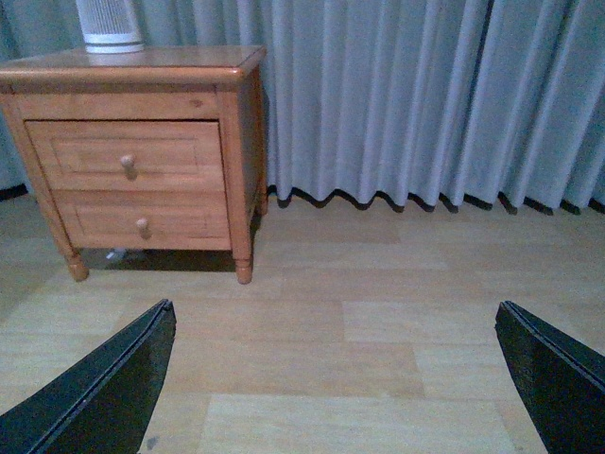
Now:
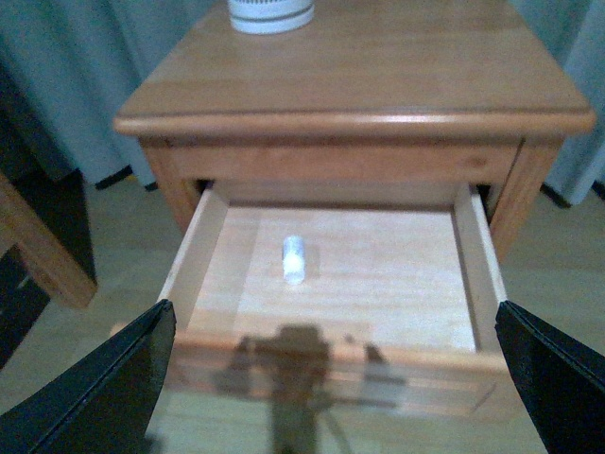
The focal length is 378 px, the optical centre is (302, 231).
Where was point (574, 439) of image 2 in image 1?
on the gripper
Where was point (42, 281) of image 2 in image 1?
out of view
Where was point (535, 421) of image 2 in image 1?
on the gripper
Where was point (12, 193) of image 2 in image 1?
out of view
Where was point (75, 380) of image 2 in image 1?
on the gripper
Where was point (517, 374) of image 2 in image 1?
on the gripper
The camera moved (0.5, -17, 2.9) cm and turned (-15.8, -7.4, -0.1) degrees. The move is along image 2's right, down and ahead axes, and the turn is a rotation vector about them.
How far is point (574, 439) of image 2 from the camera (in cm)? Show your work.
In image 1: it moves with the camera, so can't triangulate
Depth: about 7.6 cm
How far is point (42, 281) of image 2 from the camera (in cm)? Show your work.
In image 1: out of view, so can't triangulate
Depth: about 80.1 cm
